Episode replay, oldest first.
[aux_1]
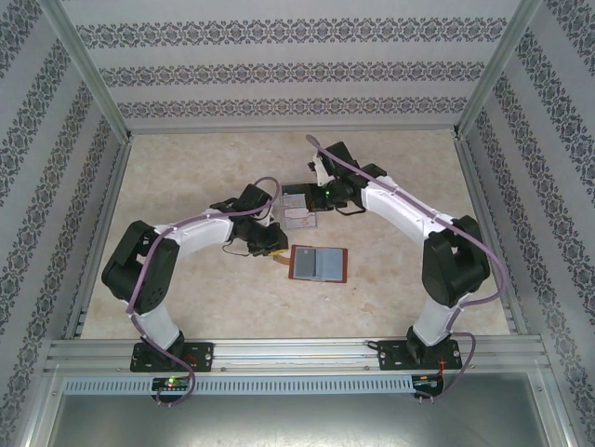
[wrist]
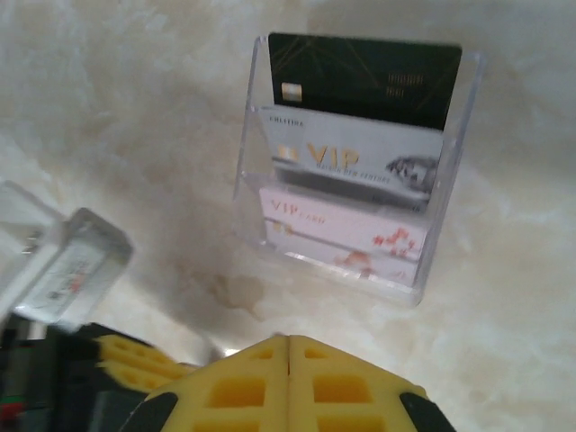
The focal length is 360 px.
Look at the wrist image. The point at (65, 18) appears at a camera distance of 31.6 cm.
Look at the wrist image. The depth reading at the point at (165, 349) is 26.9 cm.
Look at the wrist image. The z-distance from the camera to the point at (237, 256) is 24.6 cm.
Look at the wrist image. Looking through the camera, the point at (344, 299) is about 21.8 cm away.
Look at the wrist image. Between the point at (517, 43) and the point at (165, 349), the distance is 30.0 cm.
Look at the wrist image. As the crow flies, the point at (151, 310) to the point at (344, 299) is 15.3 cm.
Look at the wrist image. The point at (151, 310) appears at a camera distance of 27.4 cm.
